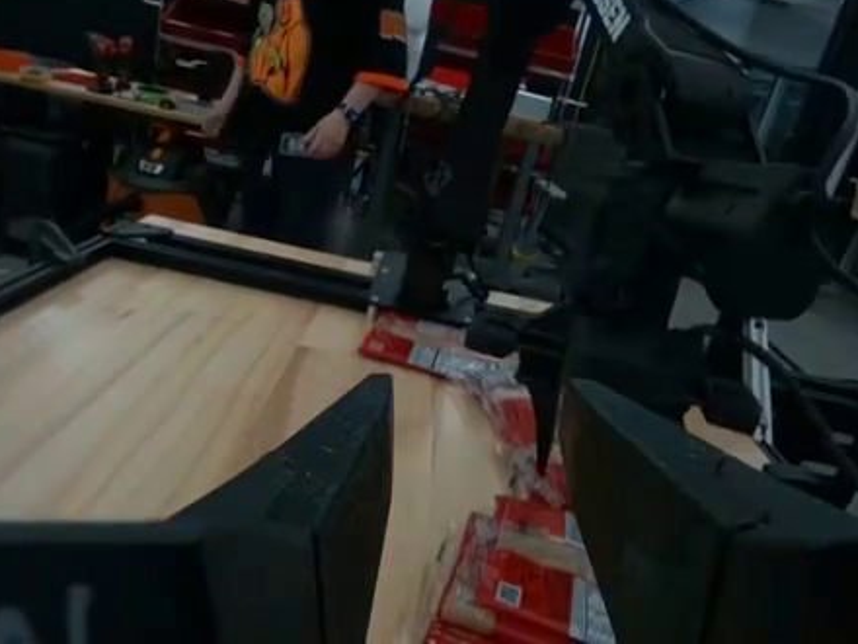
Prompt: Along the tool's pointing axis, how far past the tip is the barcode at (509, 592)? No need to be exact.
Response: 6 inches

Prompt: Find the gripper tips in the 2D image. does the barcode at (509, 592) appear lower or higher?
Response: lower

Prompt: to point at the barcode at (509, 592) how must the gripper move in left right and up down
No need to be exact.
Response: right: 1 inch / down: 8 inches

